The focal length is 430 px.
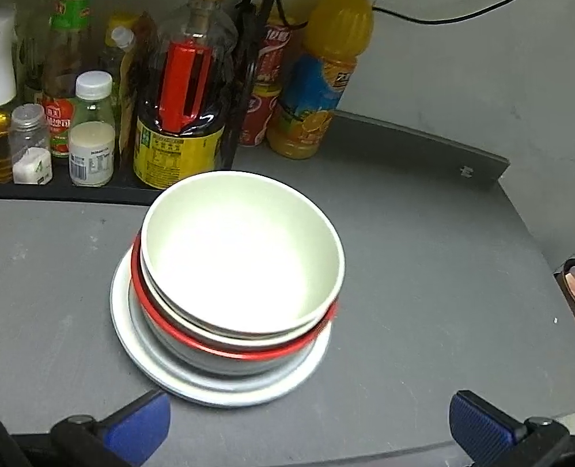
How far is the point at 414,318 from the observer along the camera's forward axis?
45.6 centimetres

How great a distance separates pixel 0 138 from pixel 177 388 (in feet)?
1.095

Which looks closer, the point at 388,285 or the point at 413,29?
the point at 388,285

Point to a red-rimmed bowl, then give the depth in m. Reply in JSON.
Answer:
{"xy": [231, 354], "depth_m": 0.260}

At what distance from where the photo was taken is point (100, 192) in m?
0.438

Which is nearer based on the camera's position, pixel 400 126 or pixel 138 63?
pixel 138 63

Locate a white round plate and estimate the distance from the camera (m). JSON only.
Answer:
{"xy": [224, 389], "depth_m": 0.298}

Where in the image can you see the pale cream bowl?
[242, 259]

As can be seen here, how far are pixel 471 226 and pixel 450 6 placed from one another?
0.327 m

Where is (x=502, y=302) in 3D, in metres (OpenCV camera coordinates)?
(0.287, 0.085, 0.519)

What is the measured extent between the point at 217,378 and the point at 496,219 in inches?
21.10

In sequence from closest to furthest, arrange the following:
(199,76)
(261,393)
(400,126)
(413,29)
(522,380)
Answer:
(261,393) < (199,76) < (522,380) < (413,29) < (400,126)

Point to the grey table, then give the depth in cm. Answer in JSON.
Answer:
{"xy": [431, 265], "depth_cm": 52.3}

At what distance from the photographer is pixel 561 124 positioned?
0.656 m

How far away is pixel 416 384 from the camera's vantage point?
0.397 m

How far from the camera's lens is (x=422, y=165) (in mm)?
680

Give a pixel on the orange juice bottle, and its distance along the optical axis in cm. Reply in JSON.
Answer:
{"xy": [325, 81], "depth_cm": 49.9}

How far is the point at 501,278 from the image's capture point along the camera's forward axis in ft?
1.807

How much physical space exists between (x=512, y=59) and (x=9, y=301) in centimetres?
72.5

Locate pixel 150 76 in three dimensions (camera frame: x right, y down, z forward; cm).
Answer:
(-13.5, -15.8, 39.4)

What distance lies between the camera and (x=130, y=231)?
1.421 feet

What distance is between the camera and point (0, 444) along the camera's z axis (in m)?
0.069
